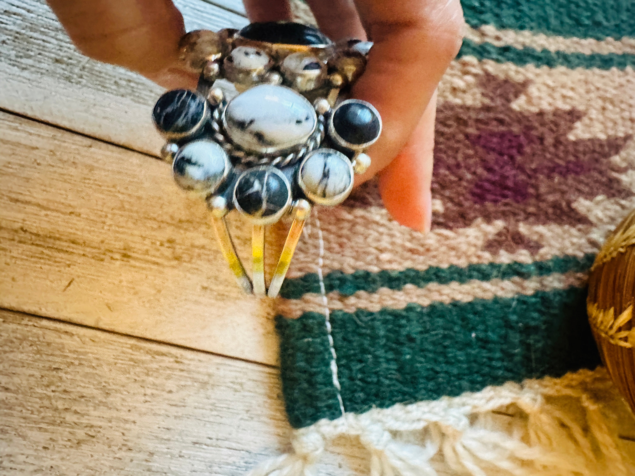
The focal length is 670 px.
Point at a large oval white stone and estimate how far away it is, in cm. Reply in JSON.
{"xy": [269, 119], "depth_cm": 12.8}
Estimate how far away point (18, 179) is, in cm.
17.2
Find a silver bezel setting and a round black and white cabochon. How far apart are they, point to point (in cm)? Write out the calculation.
Silver bezel setting: at (277, 213), depth ≈ 12.8 cm
Round black and white cabochon: at (262, 194), depth ≈ 12.6 cm
Offset in the image plane ≈ 0.4 cm
Depth offset = 12.8 − 12.6 = 0.2 cm
Total distance = √(offset in the image plane² + depth offset²) = √(0.4² + 0.2²) = 0.4 cm
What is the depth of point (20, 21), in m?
0.18
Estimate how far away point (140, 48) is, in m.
0.15
